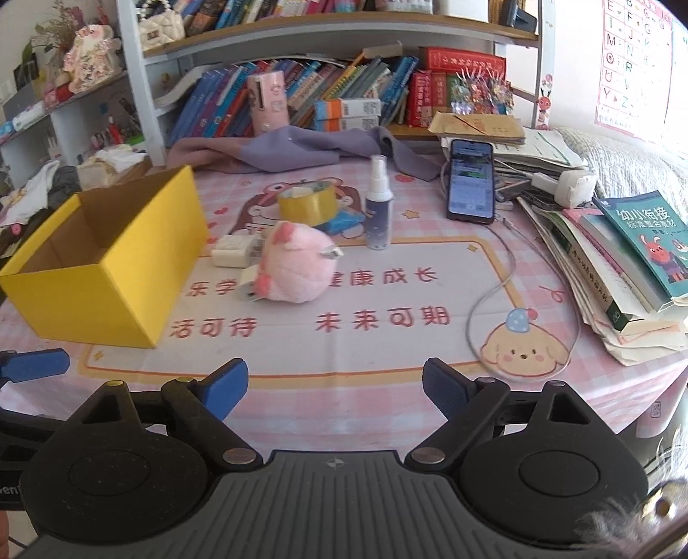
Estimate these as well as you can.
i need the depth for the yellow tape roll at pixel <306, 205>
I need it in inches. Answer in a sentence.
It's 15.7 inches away.

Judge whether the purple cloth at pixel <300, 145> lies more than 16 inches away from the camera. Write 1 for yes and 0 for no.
1

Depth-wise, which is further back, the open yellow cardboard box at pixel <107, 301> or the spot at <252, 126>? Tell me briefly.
Probably the spot at <252, 126>.

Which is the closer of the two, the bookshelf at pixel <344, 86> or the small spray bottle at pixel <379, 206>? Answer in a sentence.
The nearer one is the small spray bottle.

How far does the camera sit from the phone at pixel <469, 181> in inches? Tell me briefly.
Roughly 17.6 inches from the viewpoint.

